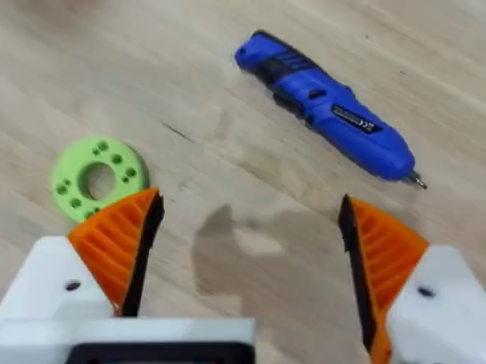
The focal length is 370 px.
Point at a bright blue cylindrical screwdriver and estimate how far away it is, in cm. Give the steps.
Location: (328, 101)
Edges: (245, 42), (422, 180)
Apparent span = sqrt((422 - 245)**2 + (180 - 42)**2) = 224 px
Physical span ~ 22.8 cm
Distance = focal length * physical span / apparent span = 370 * 22.8 / 224 = 37.7 cm
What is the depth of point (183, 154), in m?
0.384
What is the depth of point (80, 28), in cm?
39.6
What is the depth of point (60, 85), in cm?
38.9
